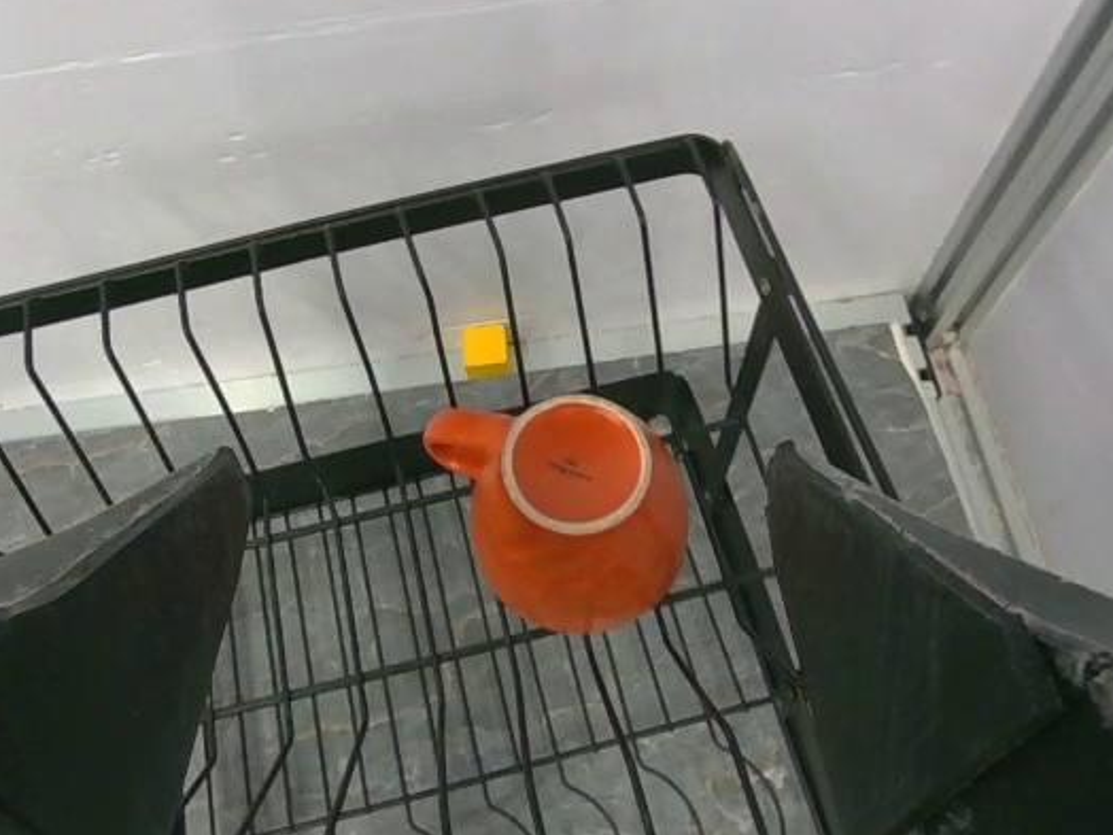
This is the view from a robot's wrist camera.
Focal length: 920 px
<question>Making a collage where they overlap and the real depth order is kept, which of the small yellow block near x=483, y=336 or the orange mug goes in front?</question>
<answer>The orange mug.</answer>
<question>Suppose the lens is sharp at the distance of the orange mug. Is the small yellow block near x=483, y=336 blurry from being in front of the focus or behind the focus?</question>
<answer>Behind the focus.</answer>
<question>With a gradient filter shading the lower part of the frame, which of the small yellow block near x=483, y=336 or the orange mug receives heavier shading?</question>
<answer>The orange mug.</answer>
